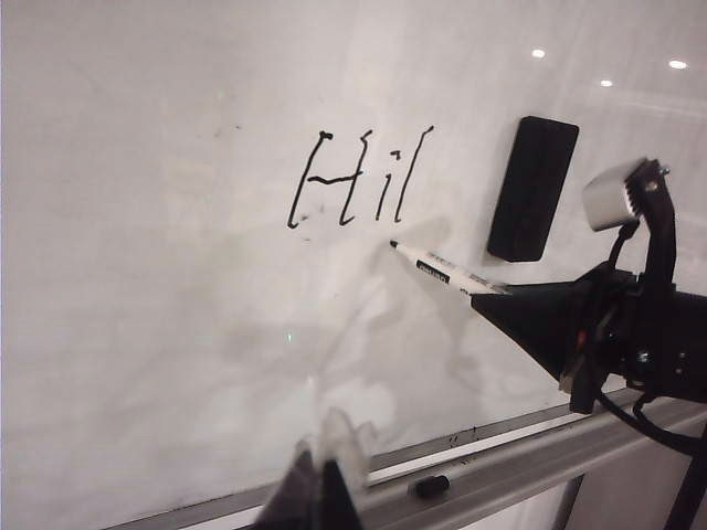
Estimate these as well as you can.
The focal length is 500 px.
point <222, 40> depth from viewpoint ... 0.271 m.
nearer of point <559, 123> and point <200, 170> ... Point <200, 170>.
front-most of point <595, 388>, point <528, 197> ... Point <595, 388>.
